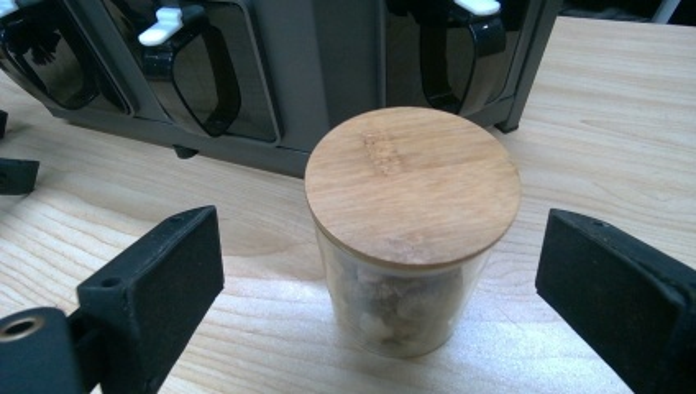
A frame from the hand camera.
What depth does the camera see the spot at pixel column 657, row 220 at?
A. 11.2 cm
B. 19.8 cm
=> B
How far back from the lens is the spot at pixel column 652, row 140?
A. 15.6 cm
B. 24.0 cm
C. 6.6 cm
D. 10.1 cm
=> B
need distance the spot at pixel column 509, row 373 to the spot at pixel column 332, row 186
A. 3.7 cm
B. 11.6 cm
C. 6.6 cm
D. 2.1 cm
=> B
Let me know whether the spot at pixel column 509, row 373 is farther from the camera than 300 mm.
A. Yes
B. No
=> B
